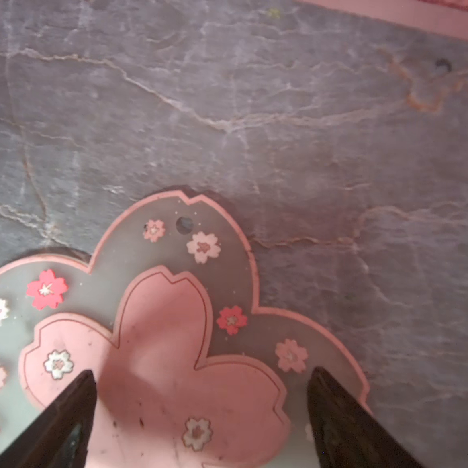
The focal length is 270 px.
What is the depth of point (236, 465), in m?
0.096
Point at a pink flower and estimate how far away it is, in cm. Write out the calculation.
Position in the image: (47, 289)
Opposite edges: (32, 304), (61, 278)
Size in pixels = sqrt((61 - 32)**2 + (304 - 278)**2) = 39 px
True size ~ 1.5 cm
Distance from the camera = focal length * true size / size in pixels = 270 * 1.5 / 39 = 10.4 cm
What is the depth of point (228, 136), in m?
0.112
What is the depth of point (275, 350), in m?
0.100
